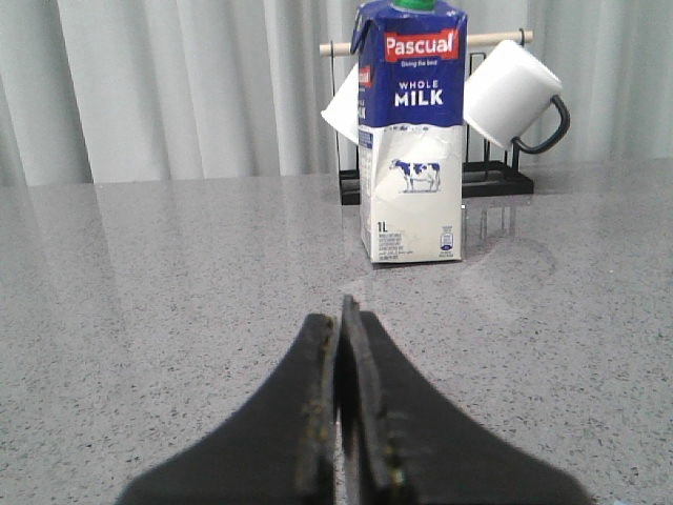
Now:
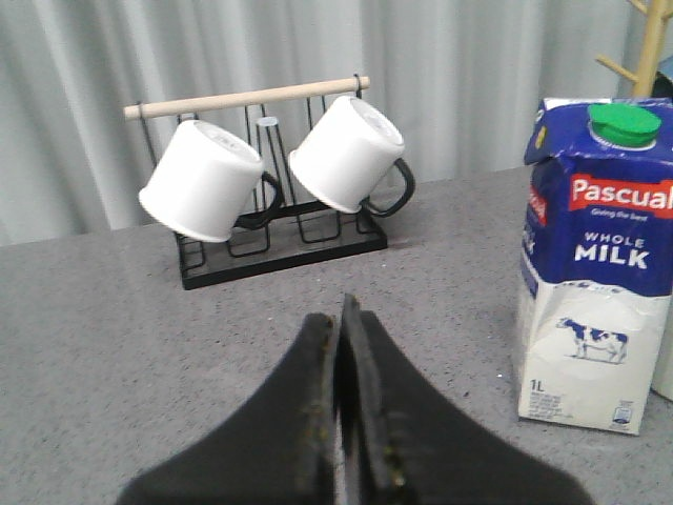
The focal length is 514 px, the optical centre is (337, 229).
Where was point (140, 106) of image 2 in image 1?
[332, 44]
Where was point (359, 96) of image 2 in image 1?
[521, 45]
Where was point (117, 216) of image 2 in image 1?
[288, 163]
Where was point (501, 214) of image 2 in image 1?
[657, 180]
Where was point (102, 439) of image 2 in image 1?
[278, 264]
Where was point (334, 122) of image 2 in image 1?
[497, 58]
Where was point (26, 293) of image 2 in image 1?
[217, 197]
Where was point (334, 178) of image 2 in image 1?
[491, 108]
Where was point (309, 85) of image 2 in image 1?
[475, 36]
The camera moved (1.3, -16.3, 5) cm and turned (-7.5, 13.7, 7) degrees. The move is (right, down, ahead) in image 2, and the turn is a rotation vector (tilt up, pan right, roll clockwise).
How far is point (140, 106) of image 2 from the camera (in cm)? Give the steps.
In image 1: (332, 44)
Lens distortion: small
Corrected for the turn = (332, 44) rotated by (7.5, -13.7, -7) degrees = (173, -35)
Parallax in y = -35 - 106 = -141 px
Pixels from centre = -35 - 229 = -264 px
Depth = (focal length · move down - pixels from centre · move ahead) / parallax = (514 · (-16.3) - (-264) · 5) / (-141) = (-8378.2 - (-1320)) / (-141) = -7058.2 / (-141) = 50.1 cm
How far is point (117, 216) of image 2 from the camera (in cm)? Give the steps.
In image 1: (288, 163)
Lens distortion: small
Corrected for the turn = (288, 163) rotated by (7.5, -13.7, -7) degrees = (143, 102)
Parallax in y = 102 - 216 = -114 px
Pixels from centre = 102 - 229 = -127 px
Depth = (focal length · move down - pixels from centre · move ahead) / parallax = (514 · (-16.3) - (-127) · 5) / (-114) = (-8378.2 - (-635)) / (-114) = -7743.2 / (-114) = 67.9 cm
